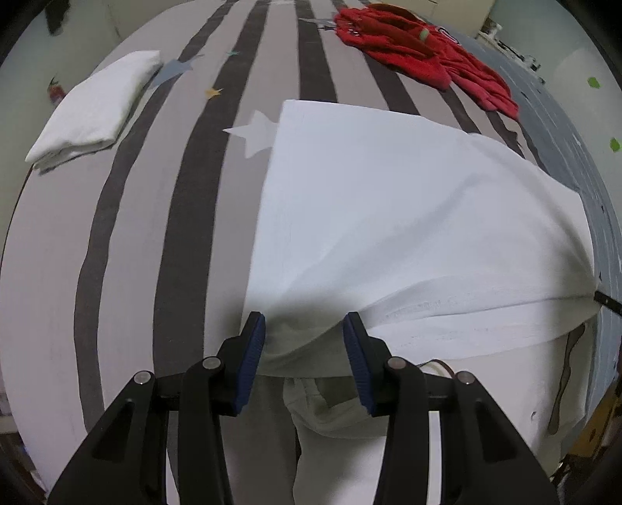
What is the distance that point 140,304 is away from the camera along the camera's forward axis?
0.482ft

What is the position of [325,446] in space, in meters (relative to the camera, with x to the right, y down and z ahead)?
(0.013, 0.124, 0.120)

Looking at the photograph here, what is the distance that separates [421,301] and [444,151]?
0.534ft

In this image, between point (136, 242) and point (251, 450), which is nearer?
point (251, 450)

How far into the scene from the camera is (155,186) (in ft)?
0.57

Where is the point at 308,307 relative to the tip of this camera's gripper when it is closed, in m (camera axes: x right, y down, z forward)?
(0.003, -0.002, 0.019)

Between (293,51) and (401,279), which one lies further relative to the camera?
(293,51)

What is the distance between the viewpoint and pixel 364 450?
116 mm

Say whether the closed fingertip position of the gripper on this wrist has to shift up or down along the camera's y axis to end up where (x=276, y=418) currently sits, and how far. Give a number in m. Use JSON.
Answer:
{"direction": "down", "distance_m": 0.071}

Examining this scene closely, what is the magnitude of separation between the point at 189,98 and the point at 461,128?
0.33 meters

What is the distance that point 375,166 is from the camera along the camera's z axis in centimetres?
18.7

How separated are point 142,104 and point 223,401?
34.0 cm

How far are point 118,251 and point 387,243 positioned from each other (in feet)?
0.71

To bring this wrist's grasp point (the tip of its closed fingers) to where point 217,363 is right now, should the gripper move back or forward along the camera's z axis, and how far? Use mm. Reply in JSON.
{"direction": "back", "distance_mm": 55}

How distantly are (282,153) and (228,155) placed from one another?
0.05 metres

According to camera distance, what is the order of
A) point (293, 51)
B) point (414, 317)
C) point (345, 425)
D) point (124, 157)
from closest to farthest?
1. point (345, 425)
2. point (414, 317)
3. point (124, 157)
4. point (293, 51)

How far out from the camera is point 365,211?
173 mm

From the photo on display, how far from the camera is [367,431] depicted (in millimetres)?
112

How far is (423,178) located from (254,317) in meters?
0.18

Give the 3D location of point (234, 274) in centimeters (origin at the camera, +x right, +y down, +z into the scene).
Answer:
(-4.7, 1.2, 15.7)

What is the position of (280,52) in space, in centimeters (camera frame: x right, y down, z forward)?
(-3.5, -28.9, 24.8)

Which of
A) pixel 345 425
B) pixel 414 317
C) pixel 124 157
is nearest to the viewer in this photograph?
pixel 345 425

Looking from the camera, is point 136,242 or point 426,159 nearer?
point 136,242

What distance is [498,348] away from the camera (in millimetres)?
144

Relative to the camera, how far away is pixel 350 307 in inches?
5.89

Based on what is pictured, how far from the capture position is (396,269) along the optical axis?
0.16 m

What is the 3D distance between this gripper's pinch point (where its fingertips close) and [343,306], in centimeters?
3.1
